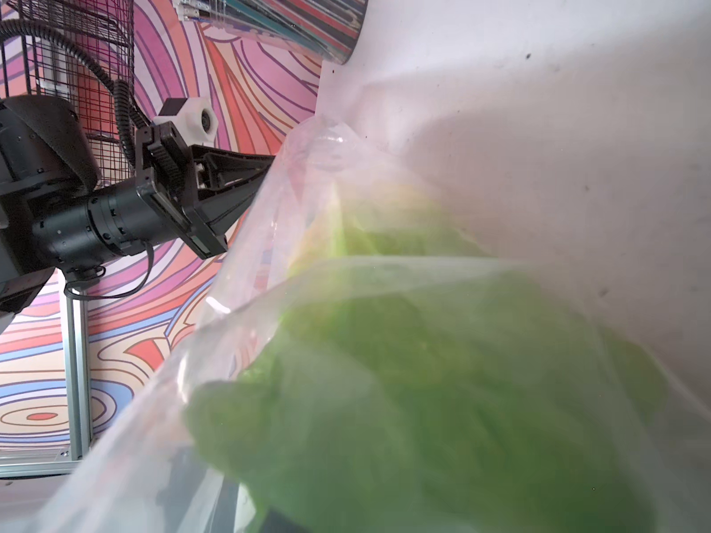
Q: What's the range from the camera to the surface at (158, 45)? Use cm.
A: 41.6 cm
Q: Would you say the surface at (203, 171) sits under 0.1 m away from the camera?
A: no
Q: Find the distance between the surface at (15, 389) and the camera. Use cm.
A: 45.7 cm
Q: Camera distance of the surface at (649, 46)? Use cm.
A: 8.8 cm
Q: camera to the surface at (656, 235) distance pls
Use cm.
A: 8.7 cm
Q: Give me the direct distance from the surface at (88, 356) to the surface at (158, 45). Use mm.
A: 511 mm
